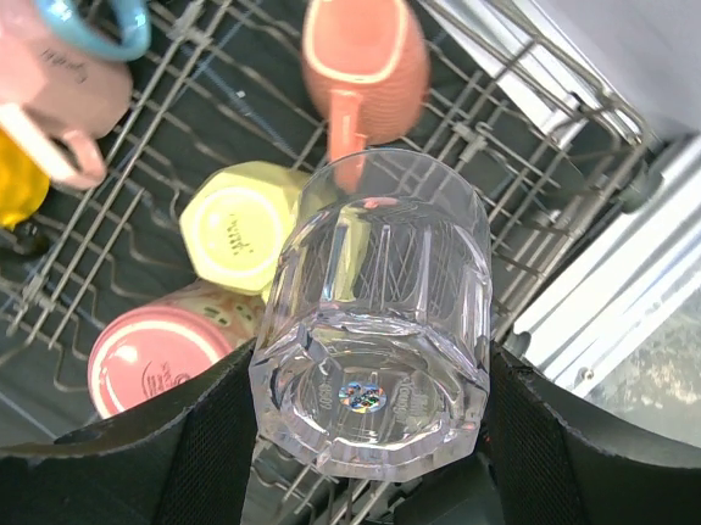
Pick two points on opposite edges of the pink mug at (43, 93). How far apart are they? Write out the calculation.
Actual span ≈ 6.2 cm
Endpoints: (12, 138), (76, 48)
Apparent span = √((76 - 12)² + (138 - 48)²) = 110 px
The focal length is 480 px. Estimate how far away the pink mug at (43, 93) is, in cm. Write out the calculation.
Distance from the camera = focal length × actual span / apparent span = 480 × 6.2 / 110 = 27.1 cm
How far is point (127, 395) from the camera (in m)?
0.257
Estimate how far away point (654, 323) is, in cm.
38.1
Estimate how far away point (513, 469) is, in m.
0.105
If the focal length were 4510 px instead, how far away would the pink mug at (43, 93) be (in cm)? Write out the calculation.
Distance from the camera = focal length × actual span / apparent span = 4510 × 6.2 / 110 = 254.2 cm
